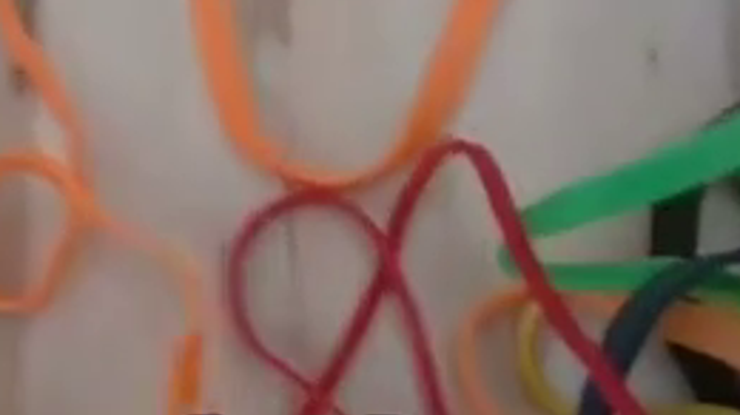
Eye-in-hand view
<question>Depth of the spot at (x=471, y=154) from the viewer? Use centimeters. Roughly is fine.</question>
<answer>The camera is 16 centimeters from the spot at (x=471, y=154).</answer>
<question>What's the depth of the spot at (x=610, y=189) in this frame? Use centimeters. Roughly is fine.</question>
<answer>14 centimeters.</answer>
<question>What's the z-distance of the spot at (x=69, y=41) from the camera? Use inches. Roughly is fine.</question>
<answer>The depth is 6 inches.</answer>
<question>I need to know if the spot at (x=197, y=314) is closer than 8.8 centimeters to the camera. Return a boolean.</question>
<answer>false</answer>
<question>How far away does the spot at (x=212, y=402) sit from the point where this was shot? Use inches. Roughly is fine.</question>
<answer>6 inches.</answer>
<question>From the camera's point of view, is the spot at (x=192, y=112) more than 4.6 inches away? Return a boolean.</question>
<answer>true</answer>
